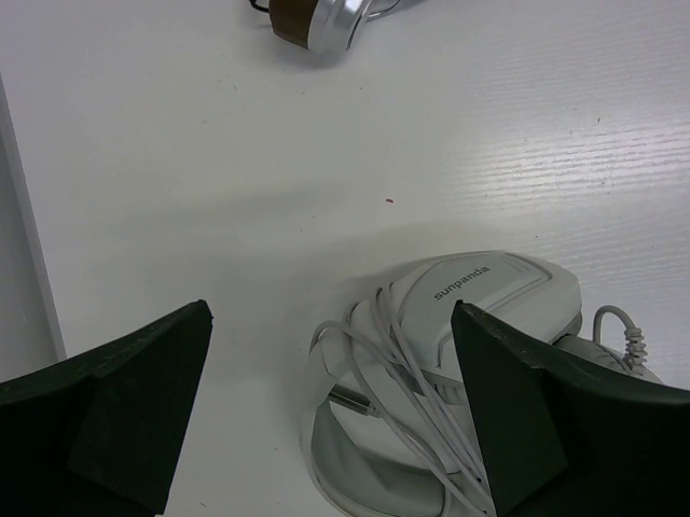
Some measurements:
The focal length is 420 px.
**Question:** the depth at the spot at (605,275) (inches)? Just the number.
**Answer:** 10.8

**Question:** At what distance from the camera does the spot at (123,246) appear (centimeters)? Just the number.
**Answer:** 32.8

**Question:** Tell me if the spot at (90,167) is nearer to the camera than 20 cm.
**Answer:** No

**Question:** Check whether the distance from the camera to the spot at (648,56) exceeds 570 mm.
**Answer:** No

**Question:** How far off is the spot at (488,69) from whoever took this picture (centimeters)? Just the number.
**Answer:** 26.8

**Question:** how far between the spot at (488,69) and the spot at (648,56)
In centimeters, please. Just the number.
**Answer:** 9.3

